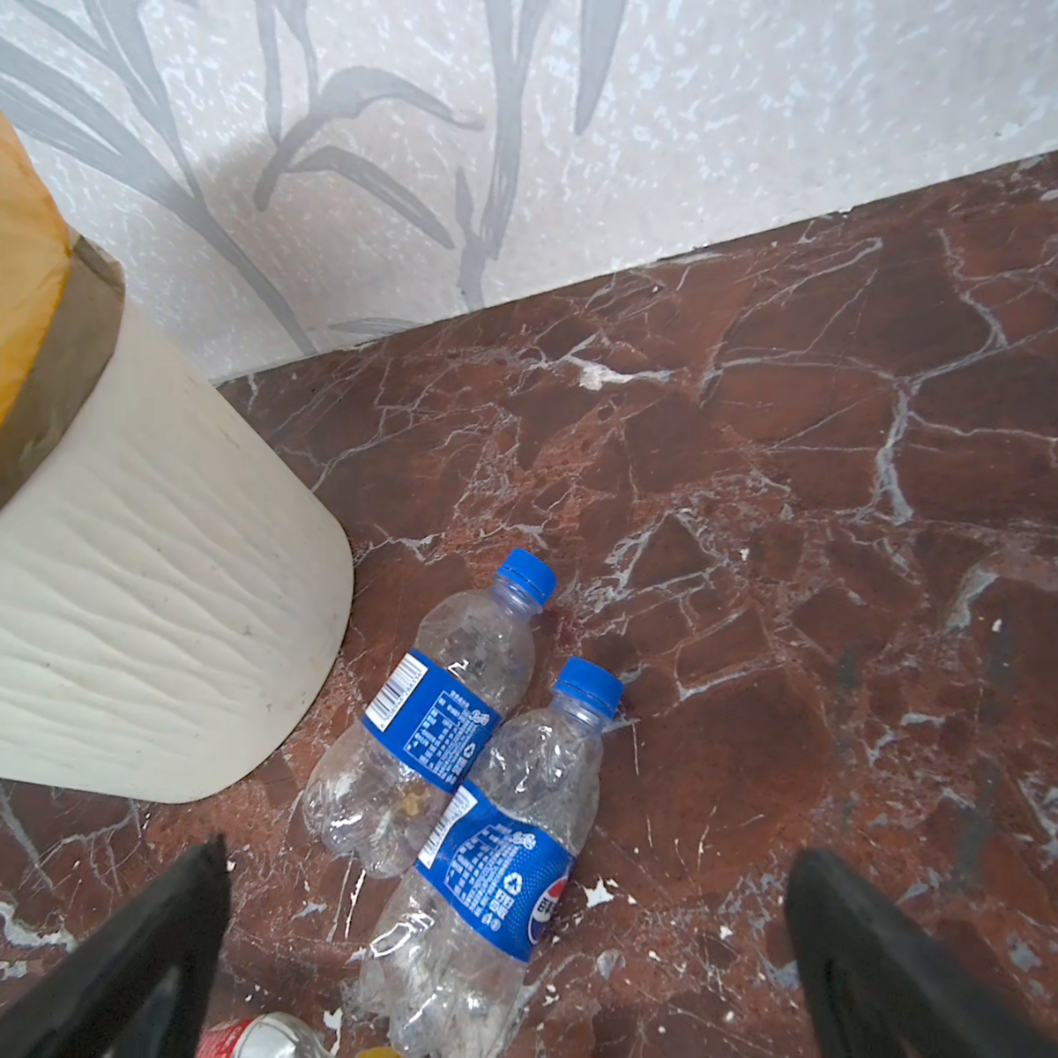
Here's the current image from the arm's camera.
the bottle seen at (383, 780) measured width: 5.3 centimeters
lens-to-white label seen at (406, 677) distance: 28.3 centimeters
depth of the bottle seen at (383, 780): 26.4 centimeters
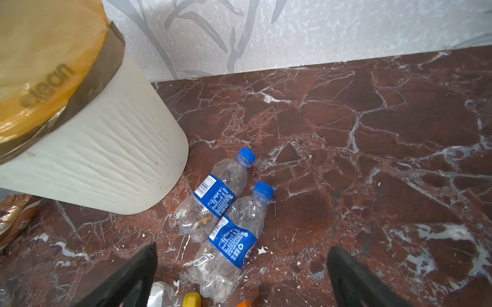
lens-to-bottle seen at (198, 213) distance: 24.7 centimeters
depth of the white label seen at (209, 181): 26.7 centimeters
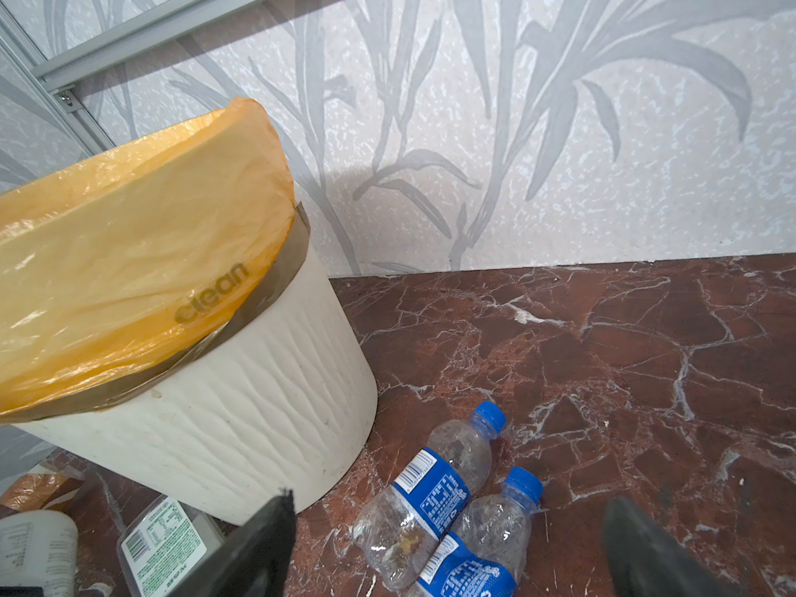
lens-to-bottle seen at (400, 527) distance: 26.6 centimeters
depth of the white label seen at (165, 547): 32.2 centimeters
